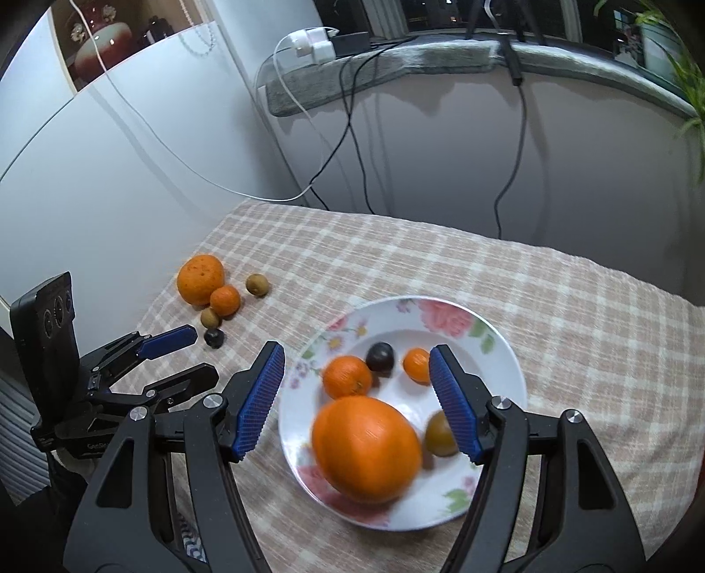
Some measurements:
If the robot picked up the white flowered plate at (441, 490) and carried it to the small orange fruit at (414, 362), would that object end up farther from the camera or closer to it than where it started?
Farther.
For moving the small orange fruit at (414, 362) to the white flowered plate at (441, 490), state the direction in the image: up or down.
Down.
To reach the dark round fruit at (380, 355), which is stationary, would the white flowered plate at (441, 490) move closer to the camera or farther from the camera?
Farther.
In the wrist camera's frame, what's the left/right, up/down and forward/back translation from the green-brown round fruit at (439, 440) to the white flowered plate at (441, 490)? Use centimetres.
Right by 0.2 centimetres, down by 3.3 centimetres, back by 1.7 centimetres.
If you start at the white flowered plate at (441, 490) and move toward the dark round fruit at (380, 355) in the picture, do you go down or up?
Up.
Is the dark round fruit at (380, 355) too wide relative to a 1 centimetre gripper opening?
Yes.
